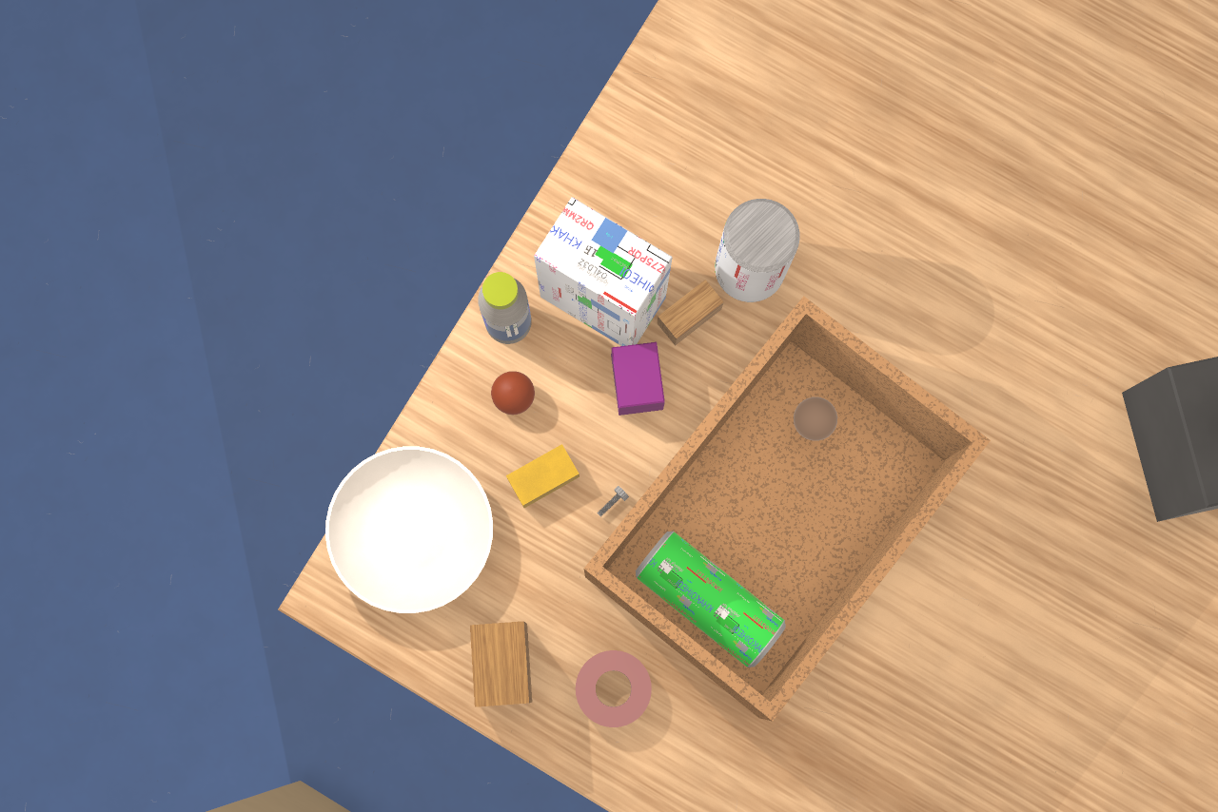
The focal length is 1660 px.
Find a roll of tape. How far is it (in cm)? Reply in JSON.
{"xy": [636, 696], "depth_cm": 146.6}
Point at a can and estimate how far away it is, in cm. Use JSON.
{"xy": [756, 249], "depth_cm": 142.7}
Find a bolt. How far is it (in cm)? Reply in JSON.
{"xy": [613, 501], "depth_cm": 150.4}
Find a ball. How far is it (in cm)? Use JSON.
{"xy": [513, 393], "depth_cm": 148.9}
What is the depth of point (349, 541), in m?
1.49
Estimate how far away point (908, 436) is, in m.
1.52
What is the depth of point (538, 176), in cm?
248.0
